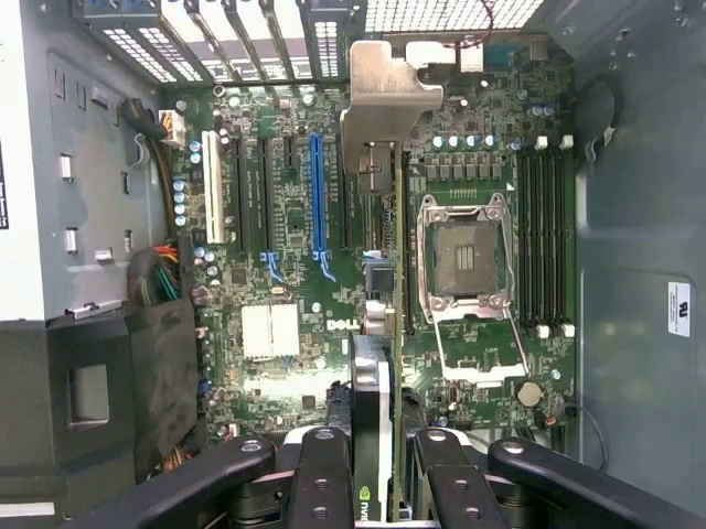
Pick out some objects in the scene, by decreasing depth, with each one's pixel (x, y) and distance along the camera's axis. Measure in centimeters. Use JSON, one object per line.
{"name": "silver CPU socket", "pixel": [464, 257], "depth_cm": 35.0}
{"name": "green motherboard", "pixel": [284, 239], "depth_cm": 34.8}

